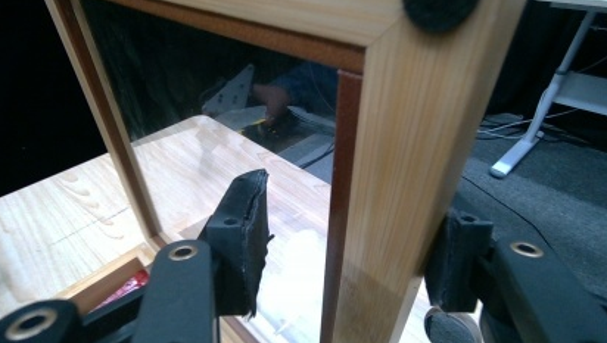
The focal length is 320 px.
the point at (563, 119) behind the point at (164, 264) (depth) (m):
1.61
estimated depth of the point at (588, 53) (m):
1.42
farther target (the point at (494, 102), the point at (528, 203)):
point at (494, 102)
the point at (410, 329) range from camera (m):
0.30
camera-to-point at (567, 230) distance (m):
1.20
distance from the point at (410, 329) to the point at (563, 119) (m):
1.93
